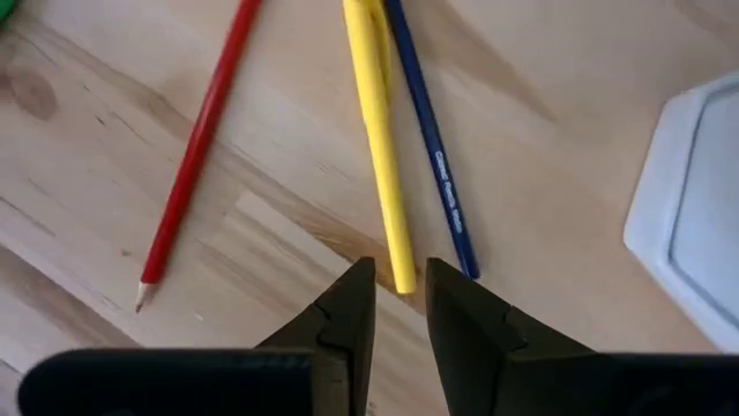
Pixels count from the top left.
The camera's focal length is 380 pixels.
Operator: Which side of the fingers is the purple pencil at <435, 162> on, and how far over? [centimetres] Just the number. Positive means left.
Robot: -2
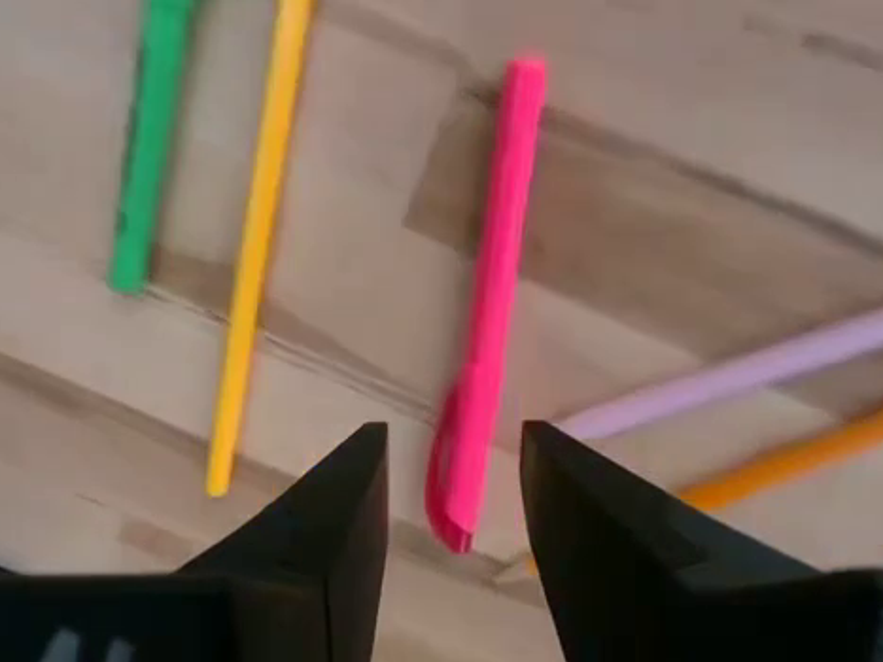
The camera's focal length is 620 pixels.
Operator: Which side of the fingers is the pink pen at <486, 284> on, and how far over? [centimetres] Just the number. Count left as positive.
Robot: -1
